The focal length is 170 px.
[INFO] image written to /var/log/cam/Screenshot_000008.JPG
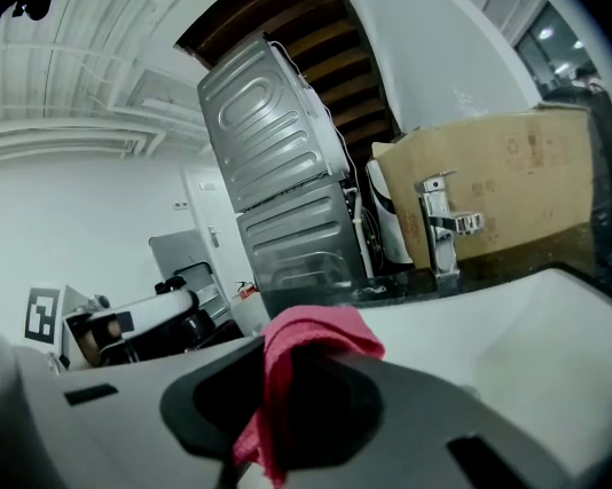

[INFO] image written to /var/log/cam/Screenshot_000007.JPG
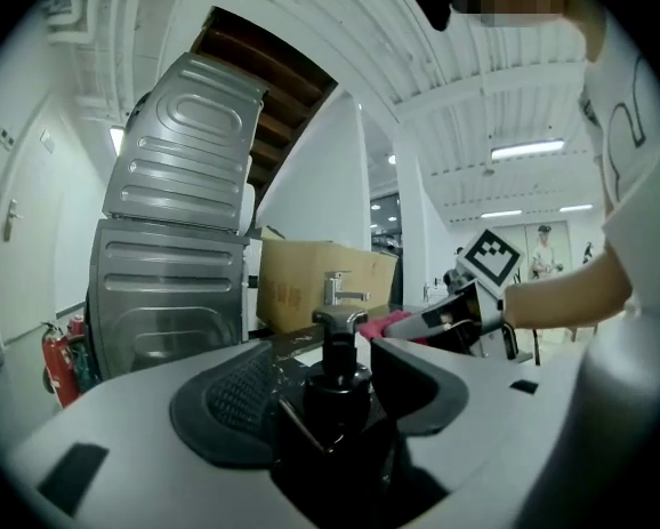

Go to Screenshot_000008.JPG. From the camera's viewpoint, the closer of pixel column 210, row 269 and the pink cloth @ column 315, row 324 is the pink cloth @ column 315, row 324.
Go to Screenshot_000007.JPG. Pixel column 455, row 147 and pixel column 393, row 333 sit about 332.4 cm from each other.
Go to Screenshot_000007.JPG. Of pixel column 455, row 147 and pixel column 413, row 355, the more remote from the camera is pixel column 455, row 147.
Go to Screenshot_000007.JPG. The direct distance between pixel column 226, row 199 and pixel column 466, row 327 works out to 72.9 cm.
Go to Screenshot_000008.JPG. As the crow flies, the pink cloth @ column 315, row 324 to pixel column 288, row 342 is 1.9 cm.
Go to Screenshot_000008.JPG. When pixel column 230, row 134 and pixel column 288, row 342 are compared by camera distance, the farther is pixel column 230, row 134.
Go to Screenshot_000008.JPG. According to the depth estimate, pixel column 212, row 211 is 232.8 cm from the camera.
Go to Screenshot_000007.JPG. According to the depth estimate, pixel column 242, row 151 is 57.8 cm from the camera.
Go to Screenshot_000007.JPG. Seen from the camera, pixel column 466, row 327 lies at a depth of 17.3 cm.
